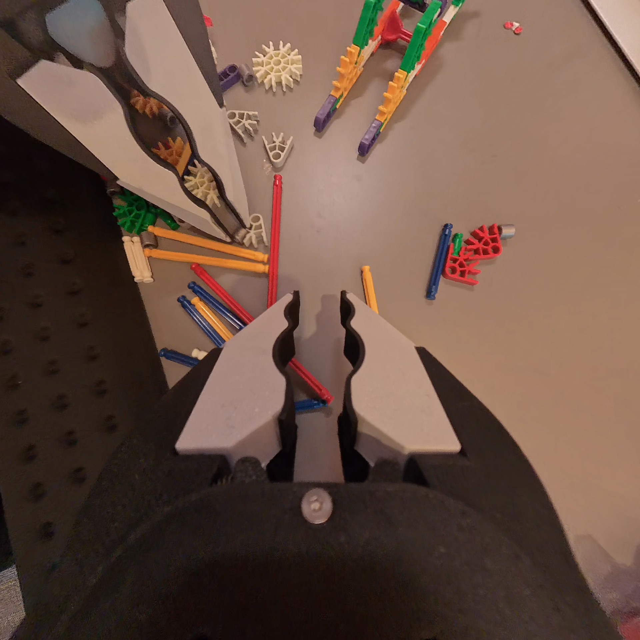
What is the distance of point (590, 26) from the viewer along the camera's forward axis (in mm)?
212

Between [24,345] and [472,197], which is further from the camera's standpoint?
[472,197]

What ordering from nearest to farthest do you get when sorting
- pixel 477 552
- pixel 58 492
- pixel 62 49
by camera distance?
pixel 477 552 < pixel 62 49 < pixel 58 492

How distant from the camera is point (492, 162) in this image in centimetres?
19.8

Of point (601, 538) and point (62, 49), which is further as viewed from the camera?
point (601, 538)

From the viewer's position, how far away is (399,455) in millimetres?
63

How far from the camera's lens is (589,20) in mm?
213

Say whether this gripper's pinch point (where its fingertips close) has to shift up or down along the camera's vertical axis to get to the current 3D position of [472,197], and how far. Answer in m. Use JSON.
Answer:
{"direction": "up", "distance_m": 0.074}

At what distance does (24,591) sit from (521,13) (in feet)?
1.666

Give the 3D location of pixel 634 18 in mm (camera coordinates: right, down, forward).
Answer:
(243, -233, 208)

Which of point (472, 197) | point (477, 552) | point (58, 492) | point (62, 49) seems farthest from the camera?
point (472, 197)

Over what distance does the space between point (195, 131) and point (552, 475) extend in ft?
0.936

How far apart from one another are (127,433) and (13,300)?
0.110m

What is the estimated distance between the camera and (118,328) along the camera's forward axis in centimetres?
16.7

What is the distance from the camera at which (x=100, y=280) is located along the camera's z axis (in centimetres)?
17.0

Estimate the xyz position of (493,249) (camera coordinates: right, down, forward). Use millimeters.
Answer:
(121, -49, 188)

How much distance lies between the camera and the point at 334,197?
0.642 ft

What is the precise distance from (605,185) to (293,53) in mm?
251

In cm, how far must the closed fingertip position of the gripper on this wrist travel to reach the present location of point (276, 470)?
11.5

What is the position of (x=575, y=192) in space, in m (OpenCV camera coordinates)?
(0.185, -0.093, 0.194)

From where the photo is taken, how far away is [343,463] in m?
0.171

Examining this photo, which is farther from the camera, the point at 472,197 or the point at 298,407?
the point at 472,197

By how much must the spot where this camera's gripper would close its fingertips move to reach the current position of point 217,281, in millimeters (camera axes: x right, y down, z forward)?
(-72, -12, 35)

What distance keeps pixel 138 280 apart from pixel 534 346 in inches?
10.71

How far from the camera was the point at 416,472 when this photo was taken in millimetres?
62

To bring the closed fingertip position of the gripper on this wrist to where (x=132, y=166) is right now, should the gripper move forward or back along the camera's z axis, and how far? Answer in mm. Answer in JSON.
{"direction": "back", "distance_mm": 22}

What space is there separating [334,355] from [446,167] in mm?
161
